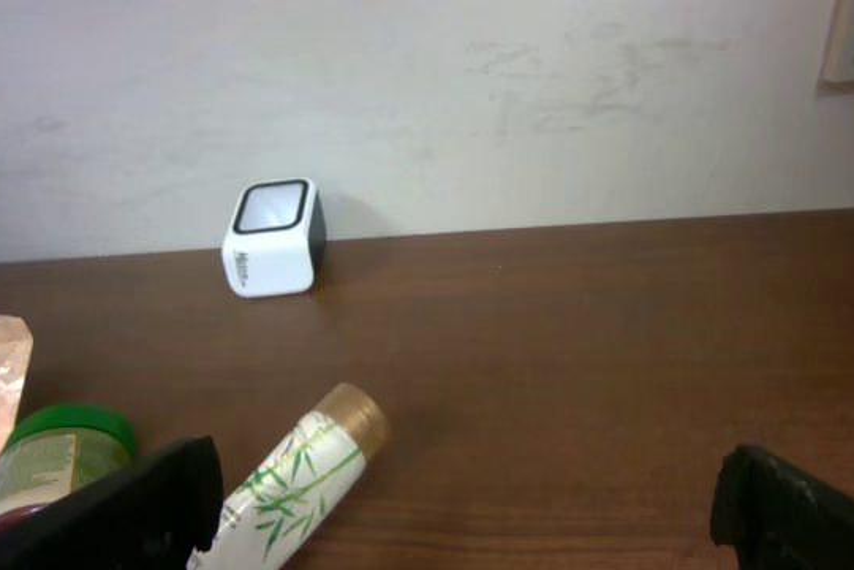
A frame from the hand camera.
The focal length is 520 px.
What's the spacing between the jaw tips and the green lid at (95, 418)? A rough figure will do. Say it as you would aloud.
Thirty centimetres
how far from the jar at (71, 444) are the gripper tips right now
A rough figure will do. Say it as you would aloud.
Twenty-eight centimetres
